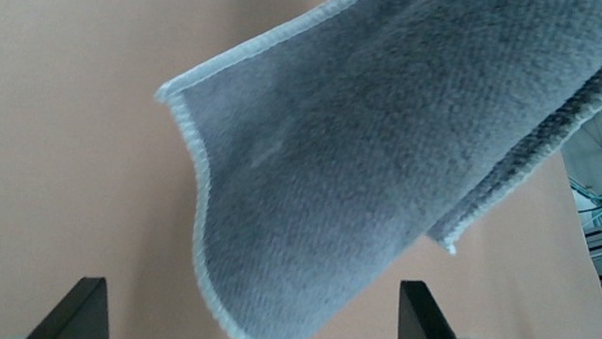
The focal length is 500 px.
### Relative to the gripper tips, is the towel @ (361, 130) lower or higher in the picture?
higher

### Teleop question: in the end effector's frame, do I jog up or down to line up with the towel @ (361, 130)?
up

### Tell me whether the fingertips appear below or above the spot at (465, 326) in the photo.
above

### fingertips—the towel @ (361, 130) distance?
2.5 in

